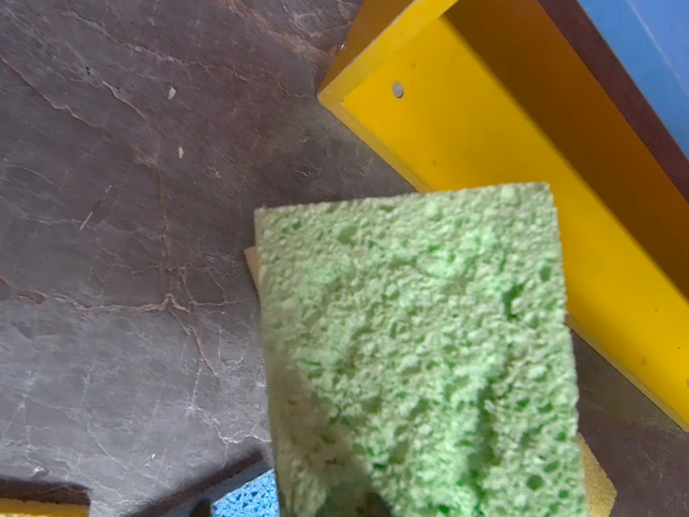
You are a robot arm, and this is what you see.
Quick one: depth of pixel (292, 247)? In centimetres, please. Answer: 8.9 centimetres
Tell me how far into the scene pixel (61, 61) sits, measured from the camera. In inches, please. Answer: 7.1 inches
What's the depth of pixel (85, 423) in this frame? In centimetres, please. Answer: 16.8 centimetres
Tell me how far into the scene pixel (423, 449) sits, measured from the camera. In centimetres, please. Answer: 9.0 centimetres
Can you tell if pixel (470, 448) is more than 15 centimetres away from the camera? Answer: no
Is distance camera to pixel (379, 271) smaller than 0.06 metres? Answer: no
